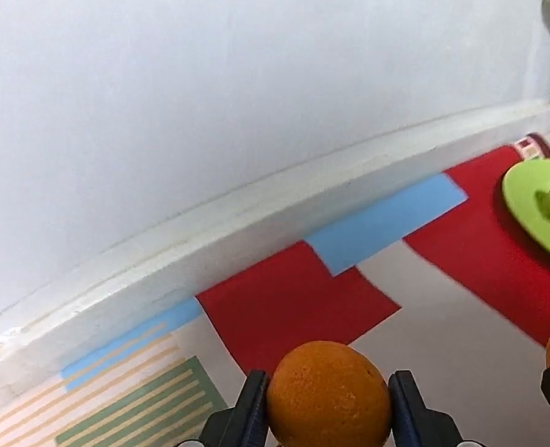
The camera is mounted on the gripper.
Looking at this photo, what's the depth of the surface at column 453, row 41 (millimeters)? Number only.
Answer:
287
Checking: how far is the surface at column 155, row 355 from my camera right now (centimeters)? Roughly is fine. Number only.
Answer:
21
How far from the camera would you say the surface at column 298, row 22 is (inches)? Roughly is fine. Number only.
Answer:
8
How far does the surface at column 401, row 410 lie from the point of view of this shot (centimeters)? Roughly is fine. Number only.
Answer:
9
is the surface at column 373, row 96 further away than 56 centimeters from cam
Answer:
no
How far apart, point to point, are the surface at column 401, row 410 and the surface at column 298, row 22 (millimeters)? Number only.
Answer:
217
